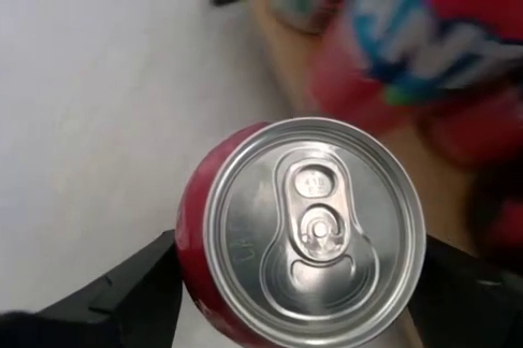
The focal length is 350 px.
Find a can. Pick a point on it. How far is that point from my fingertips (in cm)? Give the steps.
Where the fingertips would meet: pixel (289, 254), depth ≈ 10.9 cm
Can: pixel (300, 232), depth ≈ 8.5 cm
Ahead = object depth − fingertip depth = 8.5 − 10.9 = -2.4 cm
Right of the fingertips ≈ 0.0 cm
Down from the fingertips ≈ -0.9 cm
Straight-line distance = √(ahead² + right² + down²) = √((-2.4)² + 0.0² + (-0.9)²) = 2.6 cm
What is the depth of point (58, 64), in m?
0.223
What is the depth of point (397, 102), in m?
0.150
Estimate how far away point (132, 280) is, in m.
0.073
